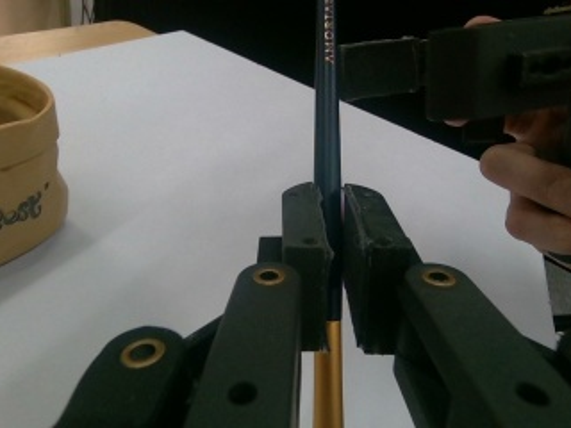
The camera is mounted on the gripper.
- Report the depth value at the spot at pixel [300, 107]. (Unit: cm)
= 44.2
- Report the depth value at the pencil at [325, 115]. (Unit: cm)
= 12.6
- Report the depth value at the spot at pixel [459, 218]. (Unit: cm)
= 34.7
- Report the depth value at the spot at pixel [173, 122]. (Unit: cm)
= 34.8
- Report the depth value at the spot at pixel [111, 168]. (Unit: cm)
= 27.8
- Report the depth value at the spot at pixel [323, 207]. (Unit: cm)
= 10.5
